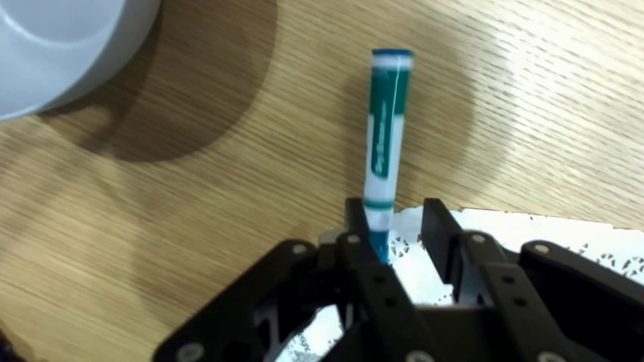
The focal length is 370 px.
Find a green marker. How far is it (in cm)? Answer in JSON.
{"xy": [392, 62], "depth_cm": 18.3}
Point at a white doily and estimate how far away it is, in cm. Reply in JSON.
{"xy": [611, 245], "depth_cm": 22.0}
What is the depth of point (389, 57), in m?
0.184
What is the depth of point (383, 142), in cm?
19.4
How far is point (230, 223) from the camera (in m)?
0.240
